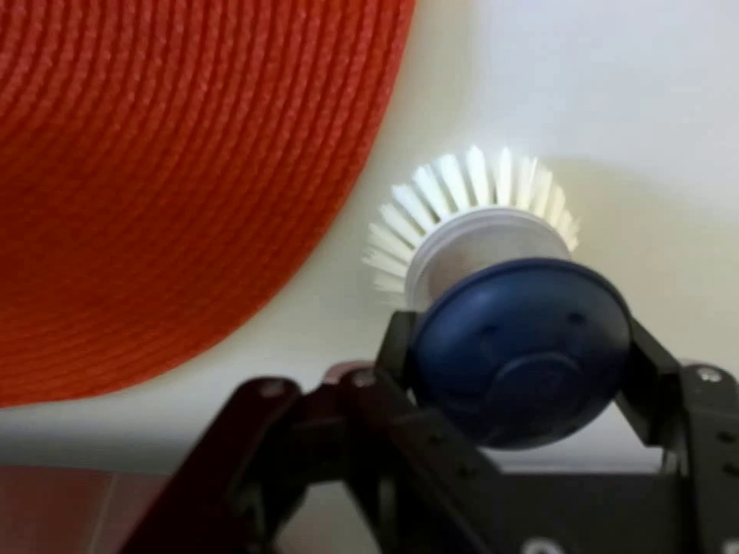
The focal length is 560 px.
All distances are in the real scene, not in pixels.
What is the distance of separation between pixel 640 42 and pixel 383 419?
13.9 centimetres

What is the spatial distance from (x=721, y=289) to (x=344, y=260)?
0.473ft

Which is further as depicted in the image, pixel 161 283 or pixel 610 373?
pixel 161 283

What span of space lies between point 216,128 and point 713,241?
0.581 feet

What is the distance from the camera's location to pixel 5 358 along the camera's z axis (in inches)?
8.96

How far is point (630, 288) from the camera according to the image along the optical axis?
8.22 inches

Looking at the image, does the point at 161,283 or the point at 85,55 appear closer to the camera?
the point at 85,55

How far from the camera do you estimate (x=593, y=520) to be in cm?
8.2

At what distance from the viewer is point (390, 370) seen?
129 mm

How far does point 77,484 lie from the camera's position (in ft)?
0.712

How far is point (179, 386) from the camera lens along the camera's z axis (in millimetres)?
235

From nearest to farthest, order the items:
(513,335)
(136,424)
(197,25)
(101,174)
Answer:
(513,335) → (197,25) → (101,174) → (136,424)

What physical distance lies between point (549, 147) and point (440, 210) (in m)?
0.043

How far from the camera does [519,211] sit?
0.167m

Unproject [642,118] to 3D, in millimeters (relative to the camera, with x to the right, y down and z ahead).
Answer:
(88, -51, 177)

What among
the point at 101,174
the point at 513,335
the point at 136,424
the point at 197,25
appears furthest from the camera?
the point at 136,424

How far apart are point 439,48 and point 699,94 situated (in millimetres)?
84

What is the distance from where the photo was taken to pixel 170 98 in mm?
176

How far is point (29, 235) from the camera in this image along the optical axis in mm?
201

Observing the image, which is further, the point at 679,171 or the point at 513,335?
the point at 679,171

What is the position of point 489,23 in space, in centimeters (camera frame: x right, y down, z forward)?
(3.5, -7.5, 16.5)

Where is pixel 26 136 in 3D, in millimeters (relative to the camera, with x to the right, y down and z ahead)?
(-106, -44, 184)

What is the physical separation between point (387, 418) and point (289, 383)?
23mm
